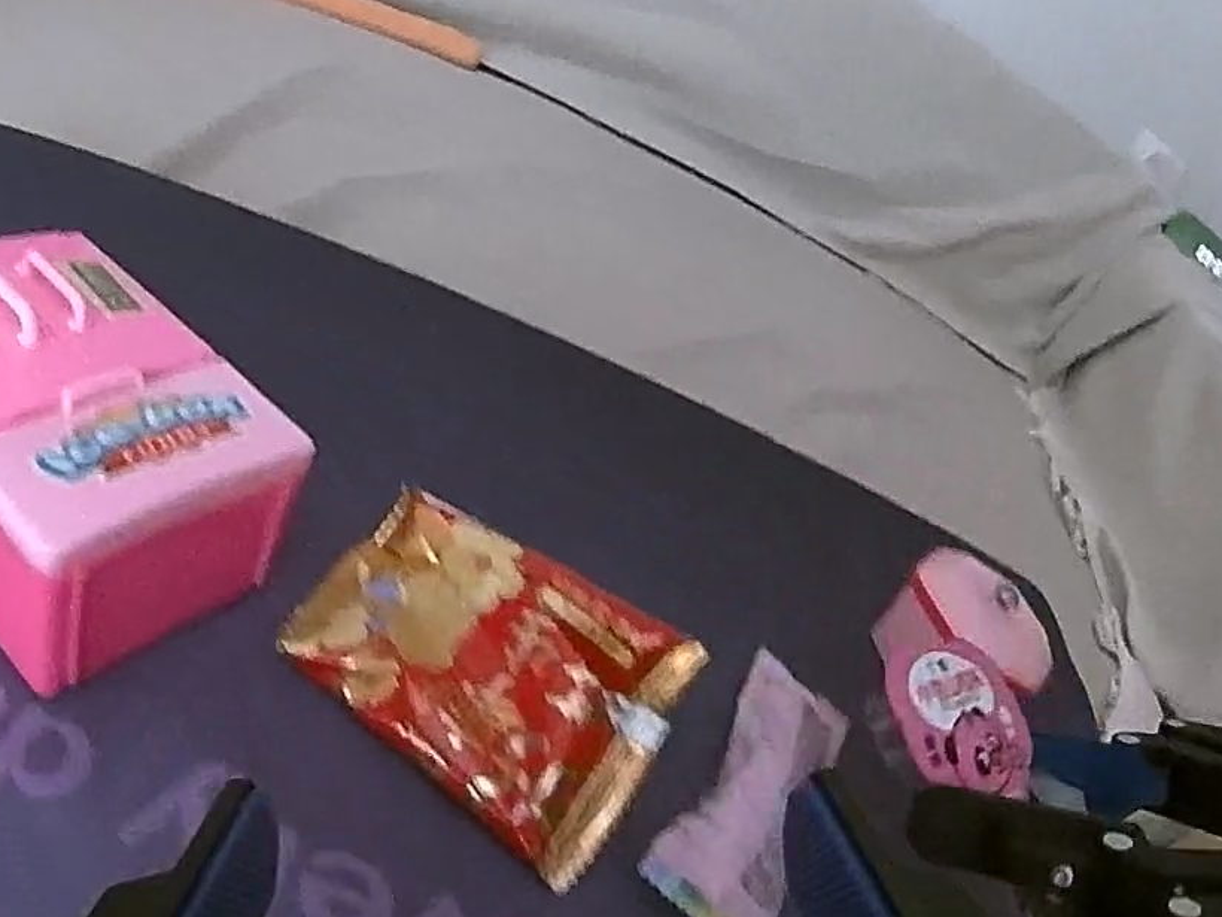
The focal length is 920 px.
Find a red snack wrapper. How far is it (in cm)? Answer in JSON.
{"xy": [491, 676], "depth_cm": 20.7}
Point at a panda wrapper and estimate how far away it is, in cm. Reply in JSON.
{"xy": [960, 716], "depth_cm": 20.2}
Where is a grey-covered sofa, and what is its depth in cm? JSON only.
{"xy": [611, 64], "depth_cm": 79.8}
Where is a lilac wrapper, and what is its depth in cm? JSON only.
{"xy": [753, 813], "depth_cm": 20.5}
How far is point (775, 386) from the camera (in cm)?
52.2
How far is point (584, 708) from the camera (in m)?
0.206
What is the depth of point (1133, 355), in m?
0.709
